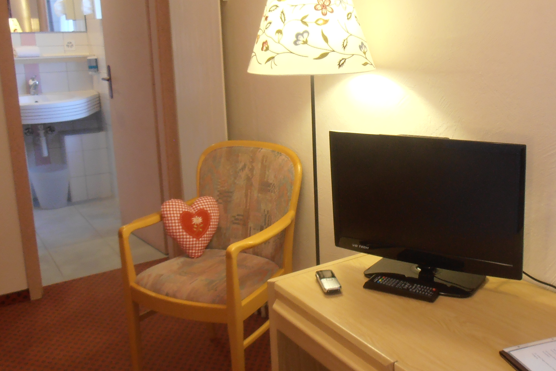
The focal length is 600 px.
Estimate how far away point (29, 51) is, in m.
4.607
